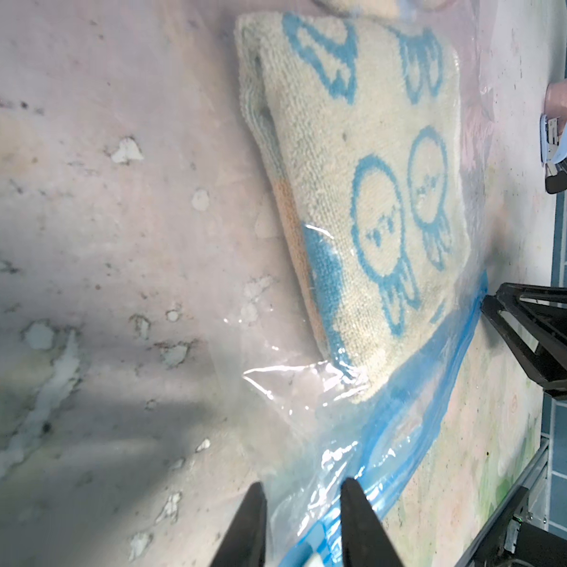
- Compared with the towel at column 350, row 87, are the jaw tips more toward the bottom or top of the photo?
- Bottom.
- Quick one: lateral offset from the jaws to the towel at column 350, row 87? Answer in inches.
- Right by 0.7 in.
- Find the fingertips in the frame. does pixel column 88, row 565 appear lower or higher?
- Lower.
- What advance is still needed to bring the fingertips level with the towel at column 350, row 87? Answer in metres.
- Approx. 0.074 m.
